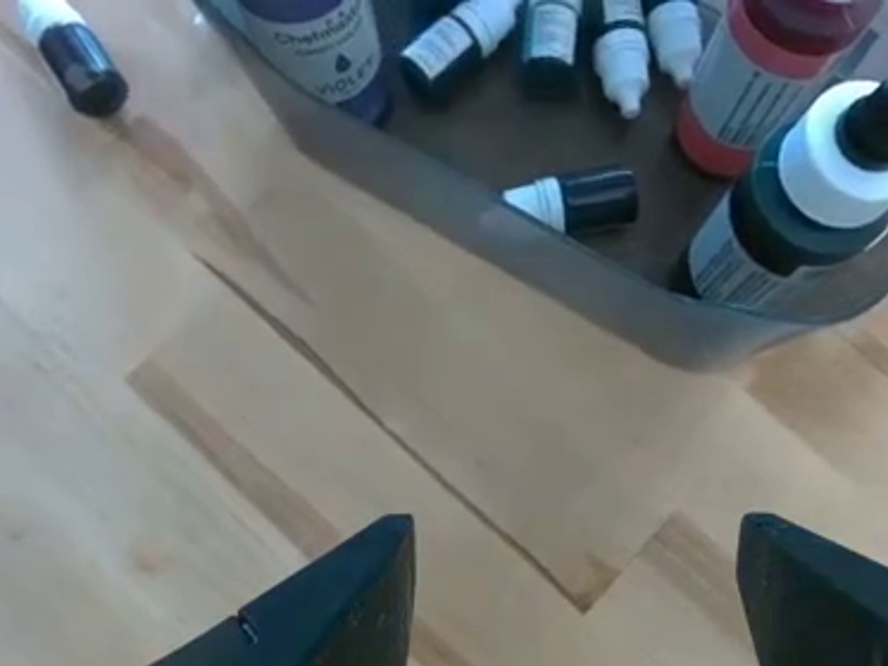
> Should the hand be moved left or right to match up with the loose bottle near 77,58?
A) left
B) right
A)
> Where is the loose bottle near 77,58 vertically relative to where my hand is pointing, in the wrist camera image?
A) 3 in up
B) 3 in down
A)
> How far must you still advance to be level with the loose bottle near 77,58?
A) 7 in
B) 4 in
A)
